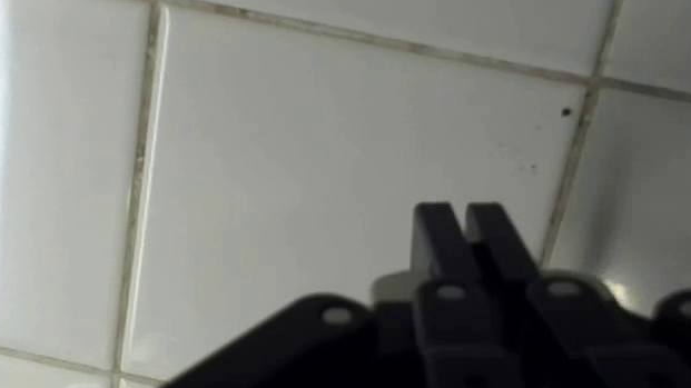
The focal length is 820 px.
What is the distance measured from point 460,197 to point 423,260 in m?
0.065

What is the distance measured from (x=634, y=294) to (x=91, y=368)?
6.04 inches

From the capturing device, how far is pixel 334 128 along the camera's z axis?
0.210 meters

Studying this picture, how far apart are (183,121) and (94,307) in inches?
2.45

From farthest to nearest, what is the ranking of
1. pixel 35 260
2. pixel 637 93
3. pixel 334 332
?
1. pixel 35 260
2. pixel 637 93
3. pixel 334 332

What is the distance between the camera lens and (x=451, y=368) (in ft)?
0.335

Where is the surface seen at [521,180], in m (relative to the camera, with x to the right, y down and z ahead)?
(0.045, -0.004, 0.211)

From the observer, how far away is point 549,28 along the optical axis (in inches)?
7.81

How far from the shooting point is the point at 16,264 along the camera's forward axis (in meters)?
0.230

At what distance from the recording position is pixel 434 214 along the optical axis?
0.533ft

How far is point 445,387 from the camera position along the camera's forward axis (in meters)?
0.098

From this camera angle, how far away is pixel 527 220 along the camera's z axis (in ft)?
0.702

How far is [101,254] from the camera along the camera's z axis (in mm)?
227

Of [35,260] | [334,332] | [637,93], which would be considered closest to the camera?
[334,332]

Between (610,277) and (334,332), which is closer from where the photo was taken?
(334,332)

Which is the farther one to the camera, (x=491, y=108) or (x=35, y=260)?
(x=35, y=260)

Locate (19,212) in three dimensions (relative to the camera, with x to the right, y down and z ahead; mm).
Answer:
(-91, 5, 225)

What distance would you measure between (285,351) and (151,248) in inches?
4.79

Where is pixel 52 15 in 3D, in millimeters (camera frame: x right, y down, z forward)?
(-76, -46, 206)

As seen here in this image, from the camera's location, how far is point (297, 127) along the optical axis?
211mm

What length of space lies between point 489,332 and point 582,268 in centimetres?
10.8

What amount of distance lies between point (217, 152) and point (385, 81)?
0.158 feet
